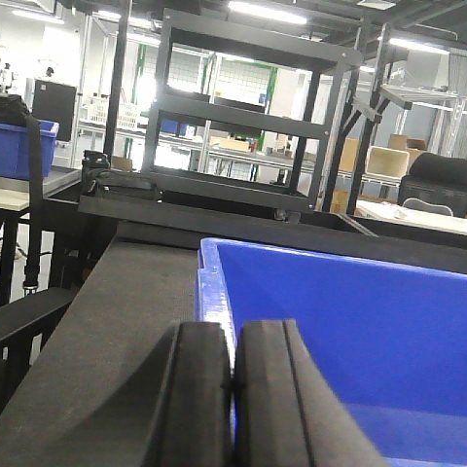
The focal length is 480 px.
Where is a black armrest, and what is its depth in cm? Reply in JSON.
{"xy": [19, 320], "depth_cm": 86.3}
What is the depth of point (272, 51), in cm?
186.7
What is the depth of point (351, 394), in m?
0.54
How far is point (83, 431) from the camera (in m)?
0.07
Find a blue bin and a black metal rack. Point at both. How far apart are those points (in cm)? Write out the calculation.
Blue bin: pixel (433, 355), depth ≈ 54.8 cm
Black metal rack: pixel (182, 28), depth ≈ 170.8 cm
Offset in the image plane ≈ 89.6 cm
Depth offset = 170.8 − 54.8 = 116.0 cm
Distance = √(offset in the image plane² + depth offset²) = √(89.6² + 116.0²) = 146.6 cm
